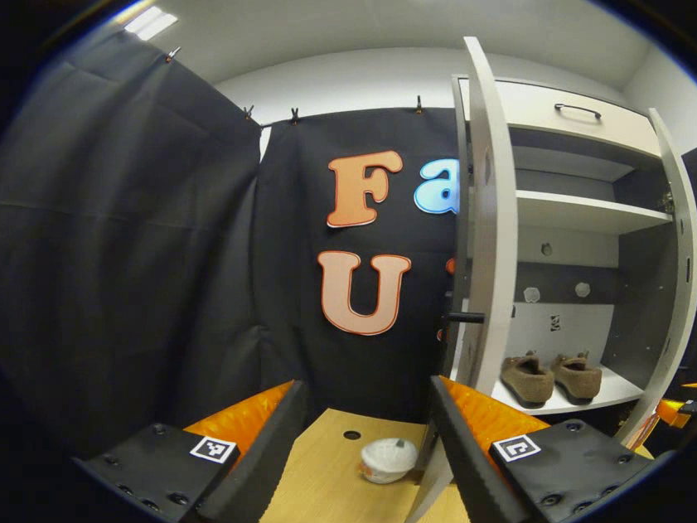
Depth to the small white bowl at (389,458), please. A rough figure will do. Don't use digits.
Four hundred forty-five millimetres.
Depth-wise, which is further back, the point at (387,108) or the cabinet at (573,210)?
The point at (387,108).
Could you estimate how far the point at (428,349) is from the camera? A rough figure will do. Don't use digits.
Eight hundred eleven millimetres.
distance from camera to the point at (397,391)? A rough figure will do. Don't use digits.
Eight hundred forty-four millimetres.
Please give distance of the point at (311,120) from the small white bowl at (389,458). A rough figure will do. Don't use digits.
One thousand three hundred twenty-three millimetres.
